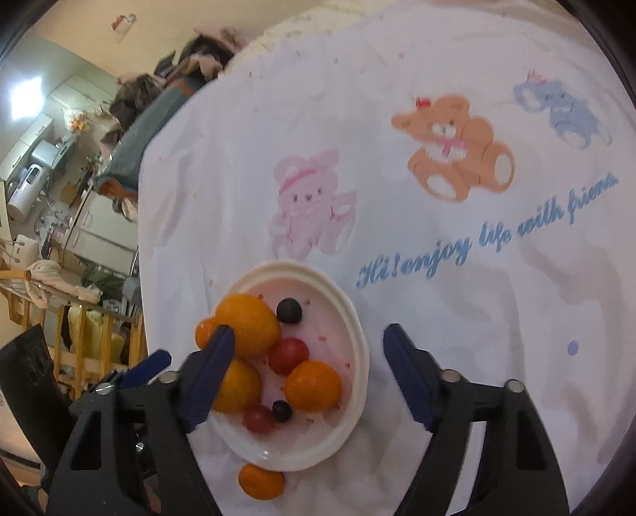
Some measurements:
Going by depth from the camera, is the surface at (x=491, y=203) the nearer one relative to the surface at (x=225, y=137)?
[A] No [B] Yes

B

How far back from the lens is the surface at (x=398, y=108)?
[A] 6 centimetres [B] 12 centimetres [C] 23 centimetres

C

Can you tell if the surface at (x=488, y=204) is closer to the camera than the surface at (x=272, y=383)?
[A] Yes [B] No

A

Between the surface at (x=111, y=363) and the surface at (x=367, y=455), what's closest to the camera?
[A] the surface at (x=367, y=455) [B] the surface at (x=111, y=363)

A

